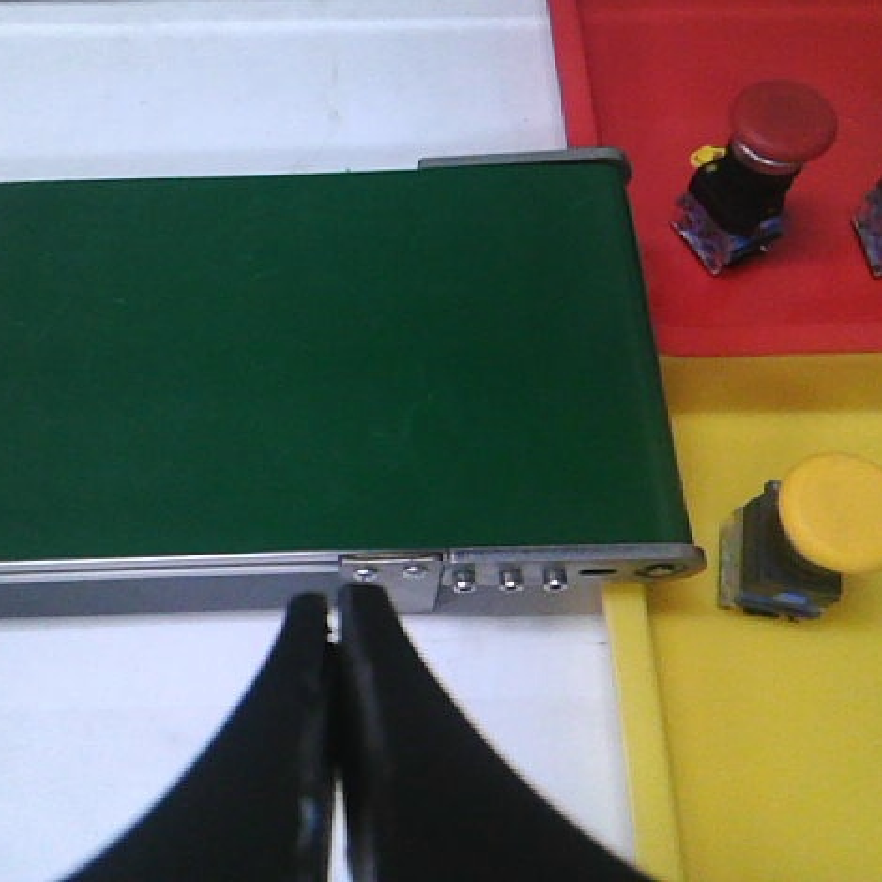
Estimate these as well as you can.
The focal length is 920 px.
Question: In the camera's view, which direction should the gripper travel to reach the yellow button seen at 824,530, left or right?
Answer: Right

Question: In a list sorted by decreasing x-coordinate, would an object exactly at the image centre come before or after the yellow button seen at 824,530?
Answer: After

